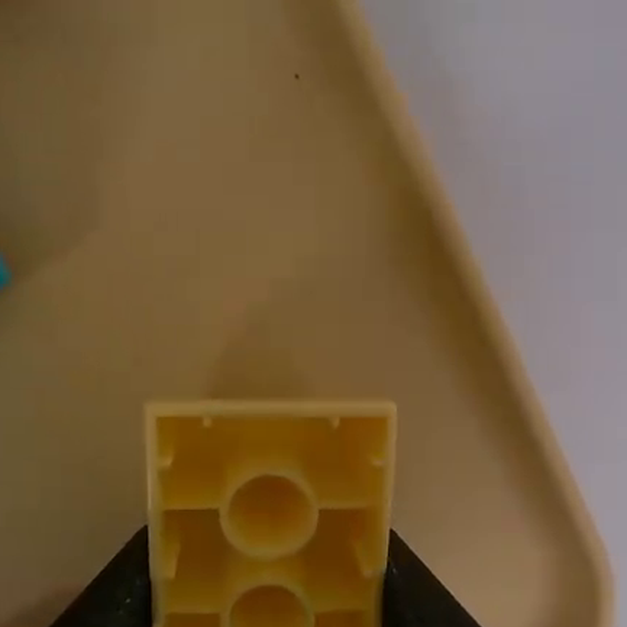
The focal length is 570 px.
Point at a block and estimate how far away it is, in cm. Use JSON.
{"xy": [270, 491], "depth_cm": 7.9}
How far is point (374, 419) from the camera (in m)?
0.076
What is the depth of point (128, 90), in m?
0.081
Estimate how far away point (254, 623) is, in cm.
7.8
